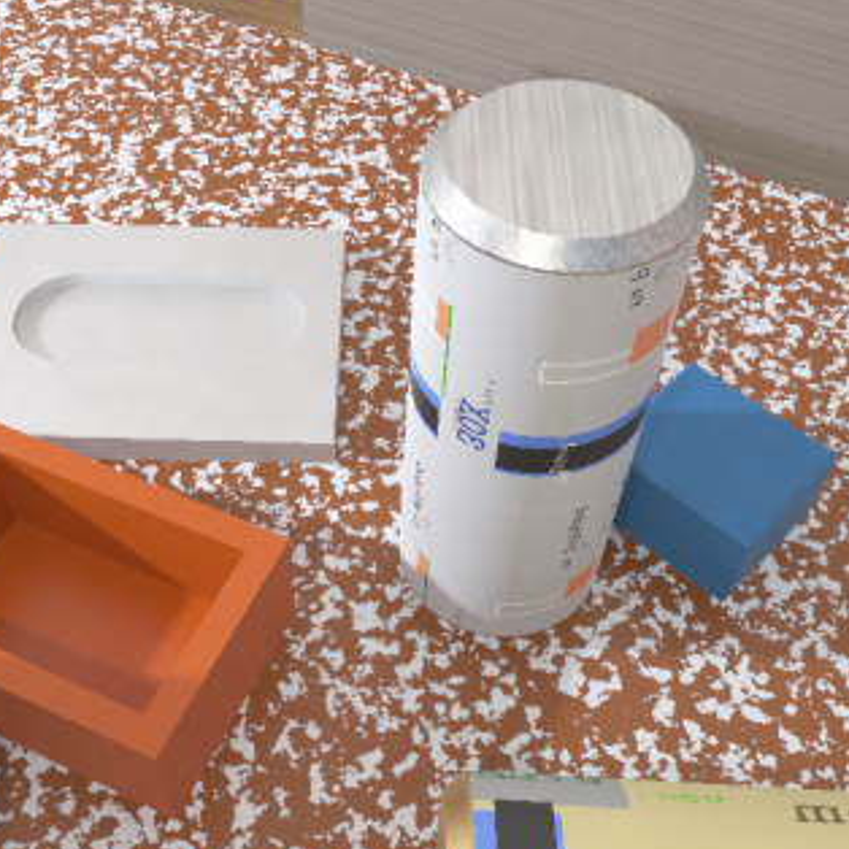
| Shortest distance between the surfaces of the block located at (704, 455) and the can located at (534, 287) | 0.5 centimeters |
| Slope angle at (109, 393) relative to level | 0° |
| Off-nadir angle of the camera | 40° |
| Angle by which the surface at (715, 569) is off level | 90° |
